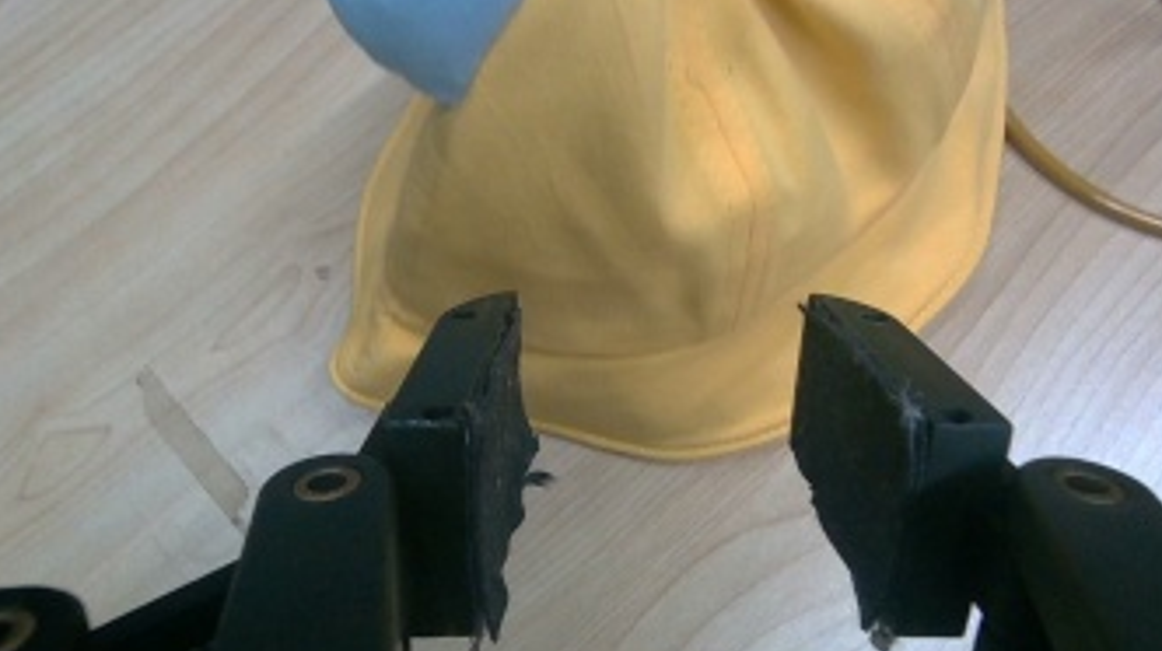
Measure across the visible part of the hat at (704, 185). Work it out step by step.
Actual span ≈ 19.6 cm
Edges: (369, 185), (995, 185)
Span in the image = 995 - 369 = 626 px
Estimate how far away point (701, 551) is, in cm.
21.5
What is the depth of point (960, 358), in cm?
22.9
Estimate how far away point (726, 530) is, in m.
0.22
